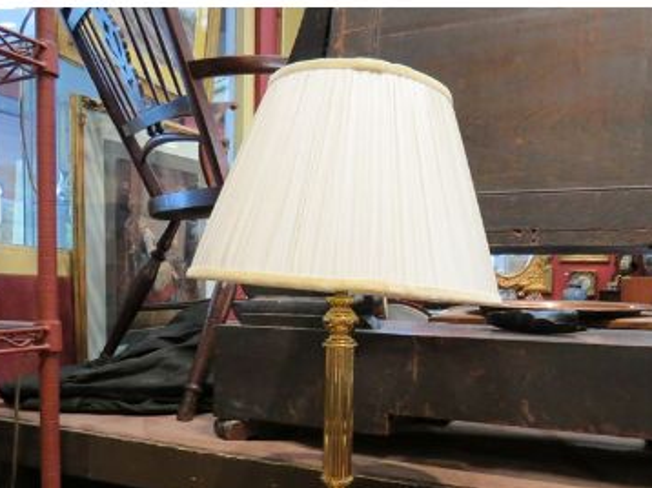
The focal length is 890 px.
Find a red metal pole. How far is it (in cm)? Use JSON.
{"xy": [48, 315], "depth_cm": 135.6}
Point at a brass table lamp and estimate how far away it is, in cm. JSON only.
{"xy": [341, 239], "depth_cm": 93.5}
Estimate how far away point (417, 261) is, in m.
0.942
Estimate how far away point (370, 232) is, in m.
0.939
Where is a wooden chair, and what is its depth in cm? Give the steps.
Pixel: (153, 121)
Edges: (142, 8), (193, 412)
Apparent span = sqrt((193 - 142)**2 + (412 - 8)**2) = 407 px
Actual span ~ 78.2 cm
Distance = focal length * actual span / apparent span = 890 * 78.2 / 407 = 171.0 cm
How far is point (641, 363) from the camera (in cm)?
114.3
